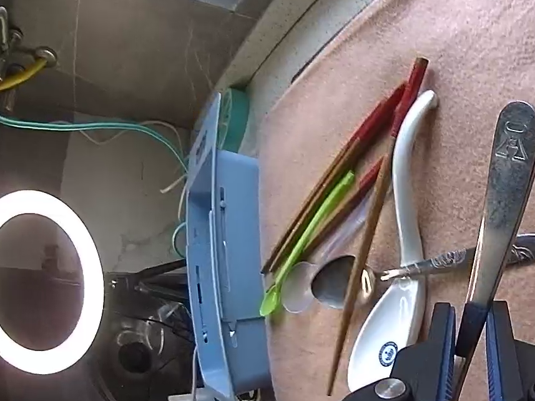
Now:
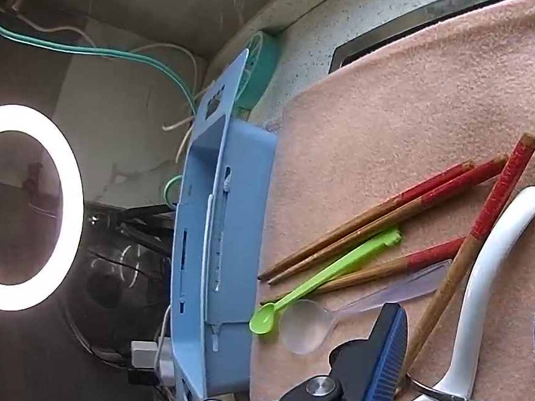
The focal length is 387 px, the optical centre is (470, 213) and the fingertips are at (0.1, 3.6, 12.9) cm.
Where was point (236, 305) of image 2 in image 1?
[248, 301]
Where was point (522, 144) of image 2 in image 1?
[415, 68]
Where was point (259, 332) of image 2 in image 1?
[268, 313]
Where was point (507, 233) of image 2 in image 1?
[412, 125]
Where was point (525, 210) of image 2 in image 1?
[421, 106]
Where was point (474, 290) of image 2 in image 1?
[398, 175]
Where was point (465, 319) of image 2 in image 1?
[396, 198]
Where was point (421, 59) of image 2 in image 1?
[346, 50]
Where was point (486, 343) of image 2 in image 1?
[422, 220]
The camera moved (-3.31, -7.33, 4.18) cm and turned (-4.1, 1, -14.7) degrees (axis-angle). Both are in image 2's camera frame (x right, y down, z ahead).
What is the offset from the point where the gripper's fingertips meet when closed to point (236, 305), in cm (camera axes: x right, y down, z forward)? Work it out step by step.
Match in image 1: (248, 301)
Lens distortion: too large to triangulate
Depth ≈ 28.0 cm
Right of the camera ≈ -20.0 cm
Down from the camera ≈ 7.9 cm
Offset = (right, down, depth) − fingertips = (-20.0, 7.9, 28.0) − (0.1, 3.6, 12.9) = (-20.1, 4.3, 15.1) cm
Between the fingers? no
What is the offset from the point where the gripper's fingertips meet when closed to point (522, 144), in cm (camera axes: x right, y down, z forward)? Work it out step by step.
Match in image 1: (415, 68)
Lens distortion: too large to triangulate
Depth ≈ 14.8 cm
Right of the camera = (x − centre x) × depth / focal length = (522 − 470) × 14.8 / 387 = 2.0 cm
Down from the camera = (y − centre y) × depth / focal length = (144 − 213) × 14.8 / 387 = -2.6 cm
Offset = (right, down, depth) − fingertips = (2.0, -2.6, 14.8) − (0.1, 3.6, 12.9) = (1.9, -6.2, 1.9) cm
Between the fingers? no
